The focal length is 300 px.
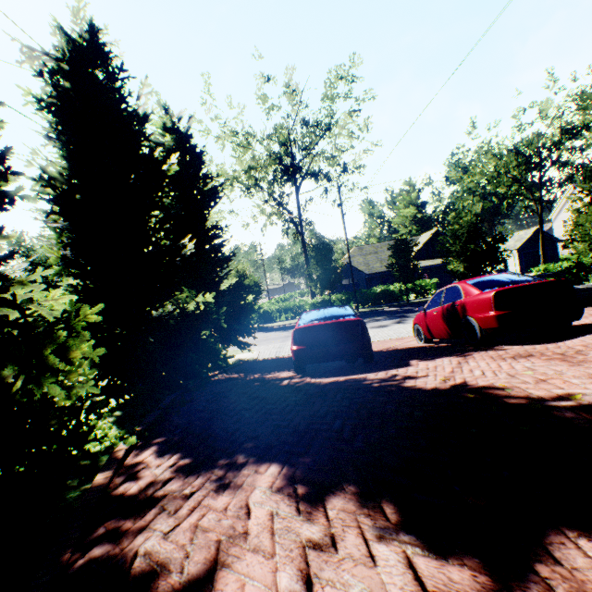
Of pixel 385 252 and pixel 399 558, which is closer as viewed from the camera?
pixel 399 558

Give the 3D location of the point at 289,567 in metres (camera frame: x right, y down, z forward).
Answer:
(-0.04, 1.66, 1.81)

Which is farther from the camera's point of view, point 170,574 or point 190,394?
point 190,394

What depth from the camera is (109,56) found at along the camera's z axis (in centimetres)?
808

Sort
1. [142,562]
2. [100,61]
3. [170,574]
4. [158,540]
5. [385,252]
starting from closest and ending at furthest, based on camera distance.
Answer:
[170,574], [142,562], [158,540], [100,61], [385,252]

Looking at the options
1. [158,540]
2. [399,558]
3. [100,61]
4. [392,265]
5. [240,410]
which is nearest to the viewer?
[399,558]

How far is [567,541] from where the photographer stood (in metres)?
1.68

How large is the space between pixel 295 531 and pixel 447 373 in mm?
3814

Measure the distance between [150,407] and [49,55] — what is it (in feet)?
29.1

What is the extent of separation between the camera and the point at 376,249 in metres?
43.9

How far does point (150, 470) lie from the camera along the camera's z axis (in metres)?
3.43

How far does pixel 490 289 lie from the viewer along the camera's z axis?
6.36 meters

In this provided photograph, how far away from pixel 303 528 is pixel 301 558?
22cm

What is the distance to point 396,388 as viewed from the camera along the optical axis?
466 centimetres

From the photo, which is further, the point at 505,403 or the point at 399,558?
the point at 505,403

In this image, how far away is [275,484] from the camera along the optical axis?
8.56ft

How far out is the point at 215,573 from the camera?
1.85 metres

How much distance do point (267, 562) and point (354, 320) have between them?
5149 mm

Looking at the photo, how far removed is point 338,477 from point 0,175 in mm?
5121

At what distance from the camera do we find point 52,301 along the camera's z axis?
15.6ft

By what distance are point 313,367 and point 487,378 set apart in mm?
4622

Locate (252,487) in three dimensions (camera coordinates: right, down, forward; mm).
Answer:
(-384, 1705, 2643)

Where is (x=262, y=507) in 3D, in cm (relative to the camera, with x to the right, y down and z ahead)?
(-27, 168, 236)
